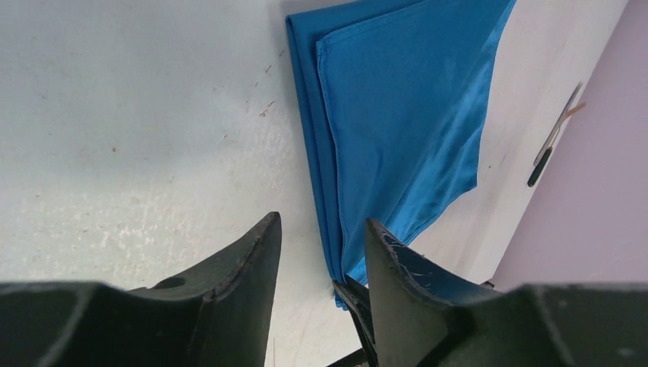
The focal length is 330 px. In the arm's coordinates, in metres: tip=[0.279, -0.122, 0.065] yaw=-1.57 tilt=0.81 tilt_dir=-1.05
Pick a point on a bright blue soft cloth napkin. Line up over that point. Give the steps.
Bright blue soft cloth napkin: pixel (394, 56)
Spot straight below the gripper: (252, 178)
Error right in the picture: about 0.112 m
Error up in the picture: about 0.056 m
Picture right, in the arm's axes = (cos(yaw), sin(yaw)) = (cos(-1.57), sin(-1.57)) = (0.001, -1.000)
Picture up, in the arm's axes = (-sin(yaw), cos(yaw)) = (1.000, 0.001)
Move = error right * picture right + error up * picture up = 0.112 * (0.001, -1.000) + 0.056 * (1.000, 0.001) = (0.056, -0.112) m
Target = tip + move = (0.279, -0.122) + (0.056, -0.112) = (0.335, -0.234) m
Distance to move = sqrt(0.056^2 + (-0.112)^2) = 0.125 m
Lined up before the move (within 0.02 m)? 0.125 >= 0.02, so no
